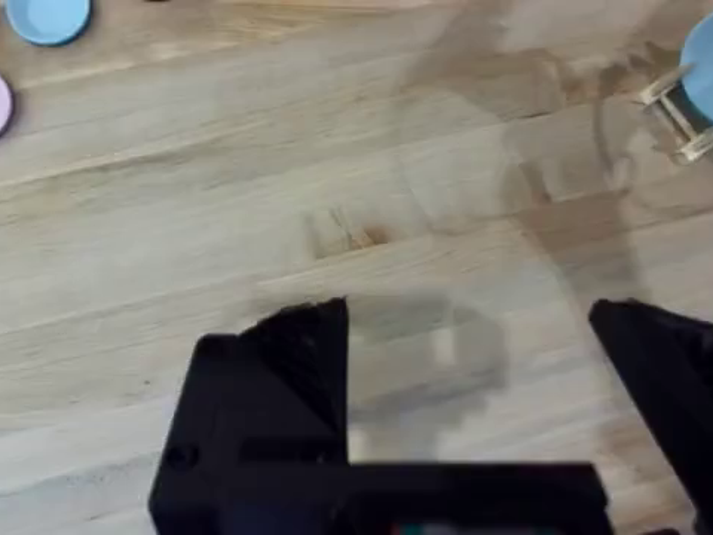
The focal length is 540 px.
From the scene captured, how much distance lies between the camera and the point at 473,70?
548 mm

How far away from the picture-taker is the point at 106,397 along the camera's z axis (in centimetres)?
49.3

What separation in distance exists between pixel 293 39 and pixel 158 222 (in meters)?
0.226

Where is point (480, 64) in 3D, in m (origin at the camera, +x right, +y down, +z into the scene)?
(0.125, -0.204, 0.549)

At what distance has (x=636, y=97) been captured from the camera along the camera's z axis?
0.552m

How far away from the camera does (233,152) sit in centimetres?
52.8

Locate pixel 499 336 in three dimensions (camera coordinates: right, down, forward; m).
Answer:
(0.136, 0.066, 0.515)

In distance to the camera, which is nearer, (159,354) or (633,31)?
(159,354)

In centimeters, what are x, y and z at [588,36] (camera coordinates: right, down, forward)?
(23.7, -23.5, 55.8)

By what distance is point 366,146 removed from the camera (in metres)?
0.533

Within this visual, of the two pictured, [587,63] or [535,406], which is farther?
[587,63]

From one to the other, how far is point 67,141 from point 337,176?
0.868 ft

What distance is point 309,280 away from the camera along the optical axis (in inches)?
20.25

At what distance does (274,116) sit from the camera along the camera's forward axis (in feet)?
1.751

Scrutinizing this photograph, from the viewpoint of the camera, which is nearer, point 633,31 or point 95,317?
point 95,317

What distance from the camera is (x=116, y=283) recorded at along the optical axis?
0.507m

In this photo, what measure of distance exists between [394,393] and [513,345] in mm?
122

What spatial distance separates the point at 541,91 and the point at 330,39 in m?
0.218

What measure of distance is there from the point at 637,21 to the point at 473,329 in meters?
0.361

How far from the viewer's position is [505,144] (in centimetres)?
53.9

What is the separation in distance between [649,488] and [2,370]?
0.608m
